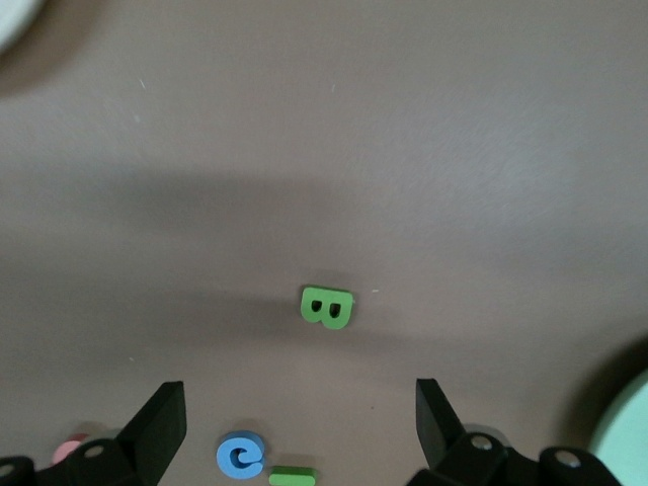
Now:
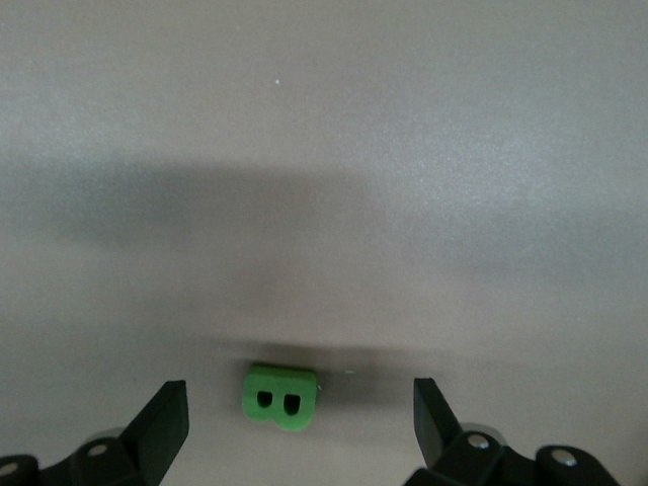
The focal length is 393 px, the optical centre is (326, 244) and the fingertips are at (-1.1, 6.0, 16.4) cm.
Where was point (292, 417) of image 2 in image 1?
[334, 319]
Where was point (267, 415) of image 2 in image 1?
[318, 317]
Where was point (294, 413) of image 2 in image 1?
[336, 316]
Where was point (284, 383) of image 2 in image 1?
[330, 295]
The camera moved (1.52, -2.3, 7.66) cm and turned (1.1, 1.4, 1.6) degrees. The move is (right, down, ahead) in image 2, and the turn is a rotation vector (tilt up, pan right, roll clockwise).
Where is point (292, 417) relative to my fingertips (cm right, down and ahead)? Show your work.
In image 1: (334, 319)
Lens distortion: small
With the camera's turn undone = (334, 319) rotated by (-1.1, -1.4, -1.6) degrees = (327, 327)
Shift in y = 327 - 417 = -90 px
Pixels from centre = 327 - 244 = 83 px
Depth = (focal length × move down - pixels from centre × move ahead) / shift = (393 × (-2.3) - 83 × 7.66) / (-90) = (-903.9 - 635.78) / (-90) = -1539.68 / (-90) = 17.1 cm
Right of the camera = (x - centre x) × depth / focal length = (292 - 326) × 17.1 / 393 = -1.5 cm
Down from the camera = (y - centre y) × depth / focal length = (417 - 244) × 17.1 / 393 = 7.5 cm
From the fingertips = (right, down, depth) - fingertips = (-1.5, 7.5, 17.1) - (-1.1, 6.0, 16.4) = (-0.4, 1.5, 0.7) cm
If I closed now, would that point be between the fingertips? maybe
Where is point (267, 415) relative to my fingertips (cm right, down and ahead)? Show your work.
In image 1: (318, 317)
Lens distortion: small
With the camera's turn undone = (318, 317) rotated by (-1.1, -1.4, -1.6) degrees = (310, 325)
Shift in y = 325 - 415 = -90 px
Pixels from centre = 325 - 244 = 81 px
Depth = (focal length × move down - pixels from centre × move ahead) / shift = (393 × (-2.3) - 81 × 7.66) / (-90) = (-903.9 - 620.46) / (-90) = -1524.36 / (-90) = 16.9 cm
Right of the camera = (x - centre x) × depth / focal length = (267 - 326) × 16.9 / 393 = -2.5 cm
Down from the camera = (y - centre y) × depth / focal length = (415 - 244) × 16.9 / 393 = 7.4 cm
From the fingertips = (right, down, depth) - fingertips = (-2.5, 7.4, 16.9) - (-1.1, 6.0, 16.4) = (-1.4, 1.4, 0.5) cm
If I closed now, would that point be between the fingertips? maybe
